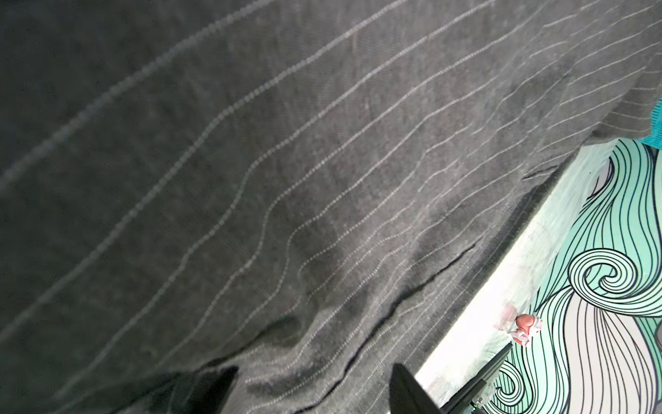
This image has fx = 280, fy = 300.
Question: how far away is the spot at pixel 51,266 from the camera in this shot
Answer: around 4.2 cm

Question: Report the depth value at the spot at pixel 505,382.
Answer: around 71.8 cm

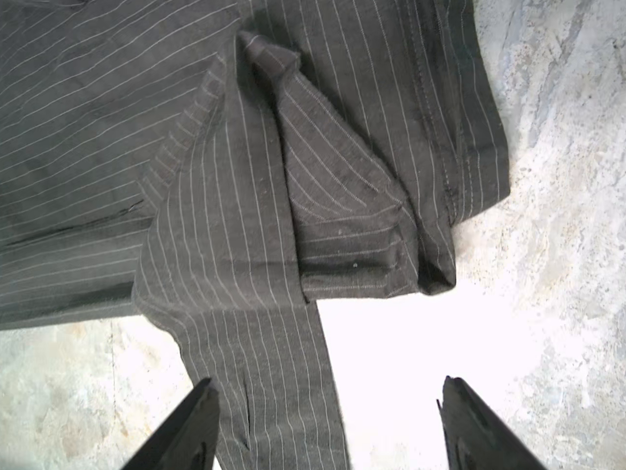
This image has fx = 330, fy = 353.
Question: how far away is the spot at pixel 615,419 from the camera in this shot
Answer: around 19.2 cm

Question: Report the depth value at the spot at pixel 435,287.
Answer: around 20.7 cm

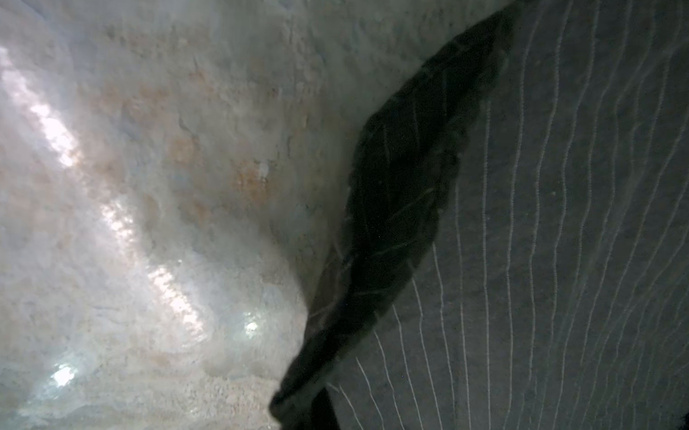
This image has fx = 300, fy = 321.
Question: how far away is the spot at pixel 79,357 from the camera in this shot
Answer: around 9.1 cm

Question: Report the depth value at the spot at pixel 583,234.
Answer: around 14.8 cm

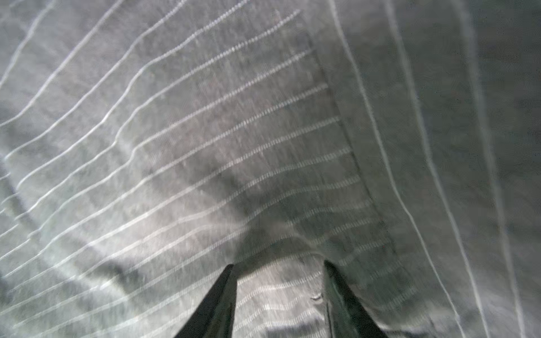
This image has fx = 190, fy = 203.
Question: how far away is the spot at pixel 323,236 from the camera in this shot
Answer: around 9.0 cm

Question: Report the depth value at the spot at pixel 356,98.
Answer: around 7.1 cm

